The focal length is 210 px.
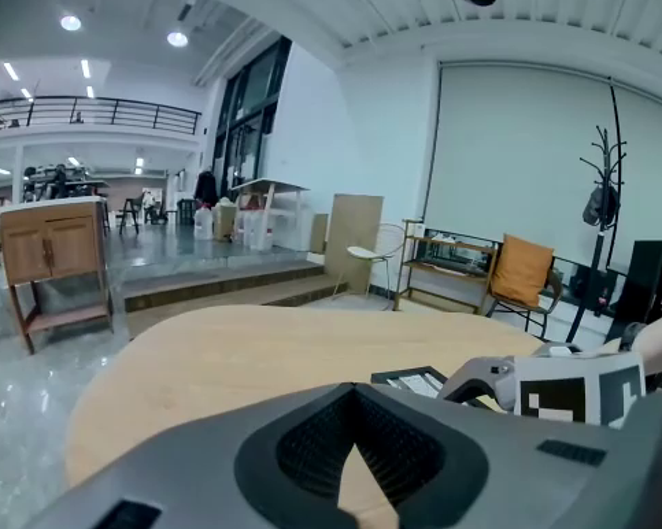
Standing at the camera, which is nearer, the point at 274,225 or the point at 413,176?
the point at 413,176

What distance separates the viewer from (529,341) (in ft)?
1.363

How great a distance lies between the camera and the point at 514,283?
112.4 centimetres

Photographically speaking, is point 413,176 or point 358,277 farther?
point 358,277

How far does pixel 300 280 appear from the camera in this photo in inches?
81.50

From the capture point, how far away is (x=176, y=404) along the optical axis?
200 mm

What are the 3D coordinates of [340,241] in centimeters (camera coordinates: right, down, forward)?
(10.5, -25.6, 231.9)

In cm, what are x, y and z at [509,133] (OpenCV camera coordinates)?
(157.6, -125.1, 133.5)

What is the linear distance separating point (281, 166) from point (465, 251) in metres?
2.734

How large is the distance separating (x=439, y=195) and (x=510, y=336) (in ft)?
5.695

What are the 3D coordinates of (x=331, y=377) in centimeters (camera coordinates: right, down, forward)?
(-0.3, 17.4, 29.2)

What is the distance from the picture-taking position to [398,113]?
1805 mm

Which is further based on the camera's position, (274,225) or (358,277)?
(274,225)

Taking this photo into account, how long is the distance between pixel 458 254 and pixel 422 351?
1808 millimetres

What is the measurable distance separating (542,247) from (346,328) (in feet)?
5.573

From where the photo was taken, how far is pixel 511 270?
1161 mm

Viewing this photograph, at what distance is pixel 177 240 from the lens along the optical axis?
8.564 feet

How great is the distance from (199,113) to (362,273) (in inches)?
266.56

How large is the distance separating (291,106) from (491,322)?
12.032ft

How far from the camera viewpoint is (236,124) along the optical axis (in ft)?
14.403

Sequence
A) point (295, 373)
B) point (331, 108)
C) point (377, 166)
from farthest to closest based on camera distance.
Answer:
point (331, 108) > point (377, 166) > point (295, 373)

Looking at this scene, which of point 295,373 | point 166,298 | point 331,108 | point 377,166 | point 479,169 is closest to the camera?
point 295,373

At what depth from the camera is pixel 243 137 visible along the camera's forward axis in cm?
423.0
